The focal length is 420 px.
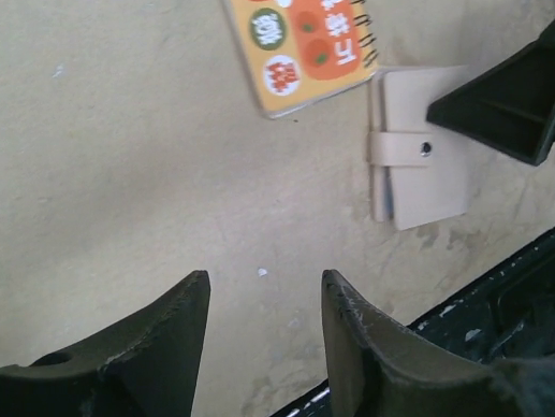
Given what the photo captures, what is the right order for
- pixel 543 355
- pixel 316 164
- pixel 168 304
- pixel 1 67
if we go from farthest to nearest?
1. pixel 543 355
2. pixel 316 164
3. pixel 1 67
4. pixel 168 304

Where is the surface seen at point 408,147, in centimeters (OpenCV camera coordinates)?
(8.7, -4.0, 27.5)

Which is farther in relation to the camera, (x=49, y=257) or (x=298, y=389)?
(x=298, y=389)

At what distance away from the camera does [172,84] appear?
0.22 m

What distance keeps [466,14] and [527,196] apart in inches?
6.54

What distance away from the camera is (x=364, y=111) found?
0.897ft

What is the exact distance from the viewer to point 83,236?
21.2 centimetres

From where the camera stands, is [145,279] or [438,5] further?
[438,5]

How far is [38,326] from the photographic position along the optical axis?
0.21m

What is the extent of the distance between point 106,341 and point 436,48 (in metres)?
0.29

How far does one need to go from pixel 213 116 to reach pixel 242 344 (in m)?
0.14

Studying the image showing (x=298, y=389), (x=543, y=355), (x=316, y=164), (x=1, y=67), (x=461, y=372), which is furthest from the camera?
(x=543, y=355)

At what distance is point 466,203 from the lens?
1.046ft

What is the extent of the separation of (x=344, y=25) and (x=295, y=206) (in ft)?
0.37

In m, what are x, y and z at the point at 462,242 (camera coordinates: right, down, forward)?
(0.149, 0.027, 0.332)

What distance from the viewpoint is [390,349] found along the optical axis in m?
0.08

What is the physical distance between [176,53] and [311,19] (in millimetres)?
78

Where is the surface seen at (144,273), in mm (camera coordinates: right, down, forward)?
(-72, 35, 228)

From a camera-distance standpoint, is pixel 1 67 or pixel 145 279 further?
pixel 145 279

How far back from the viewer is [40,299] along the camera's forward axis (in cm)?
20.8

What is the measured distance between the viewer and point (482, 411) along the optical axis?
0.125 ft

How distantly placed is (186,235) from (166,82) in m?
0.08

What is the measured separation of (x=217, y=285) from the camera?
0.812ft
